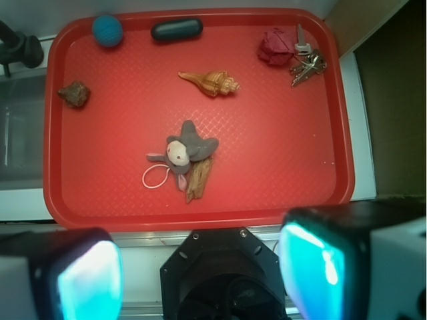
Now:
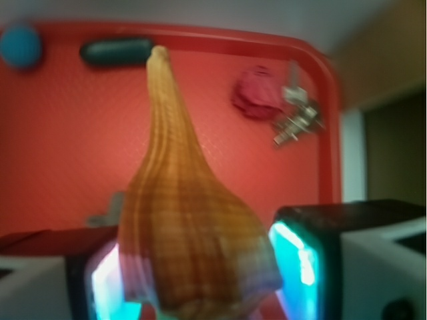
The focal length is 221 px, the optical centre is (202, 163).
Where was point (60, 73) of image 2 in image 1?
[135, 49]
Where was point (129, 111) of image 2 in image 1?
[187, 69]
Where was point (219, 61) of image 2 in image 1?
[245, 30]
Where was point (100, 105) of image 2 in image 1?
[166, 68]
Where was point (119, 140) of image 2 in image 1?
[182, 90]
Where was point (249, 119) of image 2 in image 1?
[272, 67]
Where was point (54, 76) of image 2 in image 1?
[131, 51]
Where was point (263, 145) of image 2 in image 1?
[284, 84]
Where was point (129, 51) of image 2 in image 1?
[183, 28]
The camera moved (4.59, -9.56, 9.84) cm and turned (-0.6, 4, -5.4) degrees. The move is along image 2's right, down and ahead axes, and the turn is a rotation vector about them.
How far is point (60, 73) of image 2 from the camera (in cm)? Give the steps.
Match in image 1: (135, 49)
Lens distortion: too large to triangulate
Estimated depth ≈ 23.5 cm
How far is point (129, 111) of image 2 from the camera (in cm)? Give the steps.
Match in image 1: (187, 69)
Lens distortion: small
With the camera's turn undone = (187, 69) rotated by (0.6, -4, 5.4) degrees = (180, 64)
Parallax in x = 180 − 129 = 51 px
Pixels from centre = 180 − 202 = -22 px
Depth = (focal length × move right − pixels from centre × move ahead) ÷ parallax = (221 × 4.59 − (-22) × 9.84) ÷ 51 = (1014.39 − (-216.48)) ÷ 51 = 1230.87 ÷ 51 = 24.1 cm
